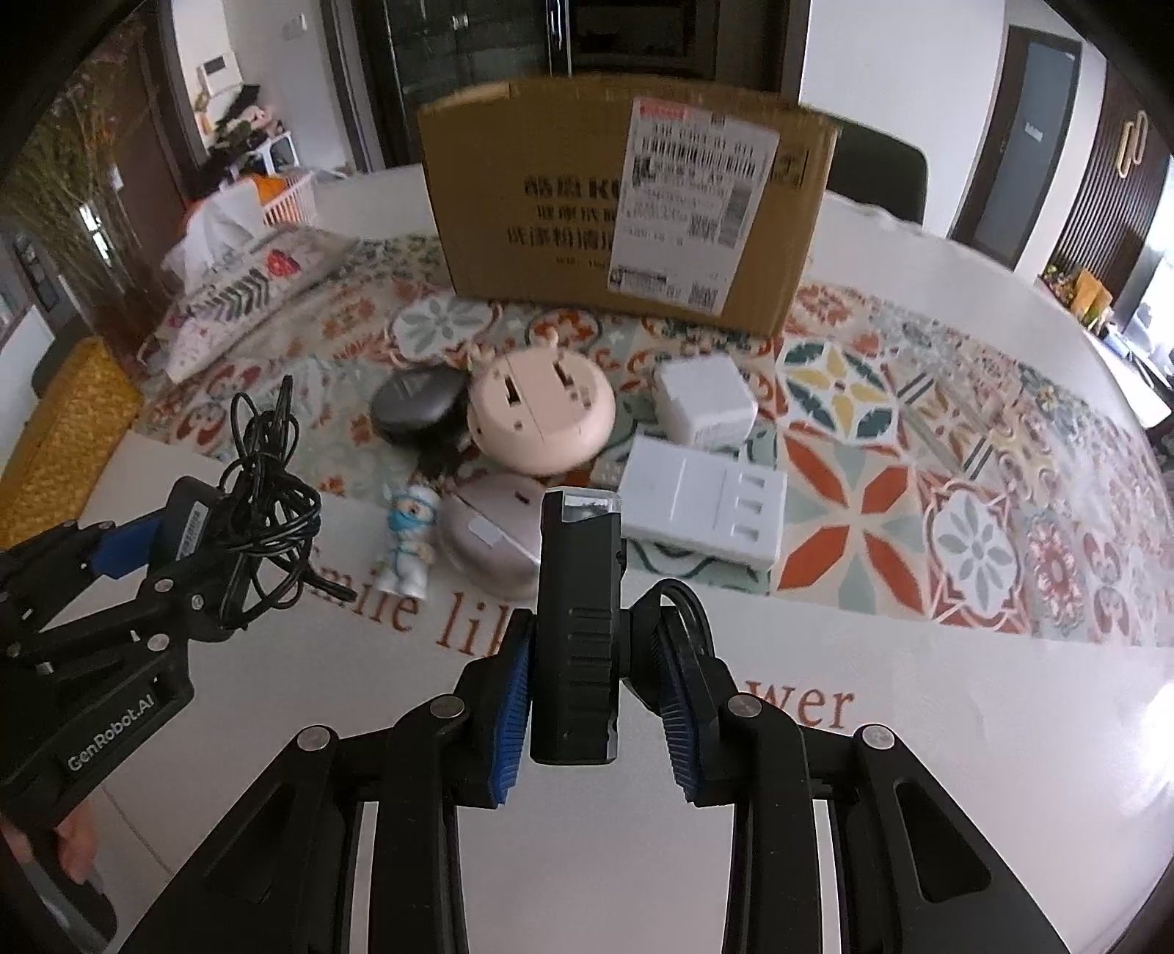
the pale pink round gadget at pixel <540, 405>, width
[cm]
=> I'd estimate 7.1 cm.
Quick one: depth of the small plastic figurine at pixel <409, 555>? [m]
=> It's 0.185 m away.
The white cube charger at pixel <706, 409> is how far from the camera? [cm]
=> Somewhere near 20.9 cm.
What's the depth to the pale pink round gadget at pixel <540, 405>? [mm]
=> Its depth is about 204 mm.
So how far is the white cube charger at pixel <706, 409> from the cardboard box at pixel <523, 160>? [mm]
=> Roughly 175 mm in a straight line.
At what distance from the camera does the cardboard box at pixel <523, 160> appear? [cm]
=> It's 19.7 cm away.
